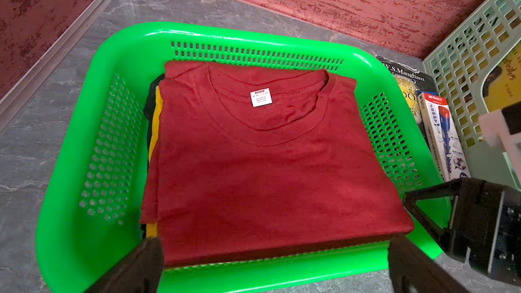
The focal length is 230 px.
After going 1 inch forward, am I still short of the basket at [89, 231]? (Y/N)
Y
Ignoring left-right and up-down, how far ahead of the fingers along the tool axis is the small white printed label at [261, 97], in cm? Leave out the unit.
23
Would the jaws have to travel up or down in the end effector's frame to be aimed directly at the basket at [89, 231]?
down
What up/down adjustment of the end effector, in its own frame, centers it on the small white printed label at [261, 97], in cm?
down 4
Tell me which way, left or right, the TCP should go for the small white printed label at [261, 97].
left
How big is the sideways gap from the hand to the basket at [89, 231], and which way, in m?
left 0.14
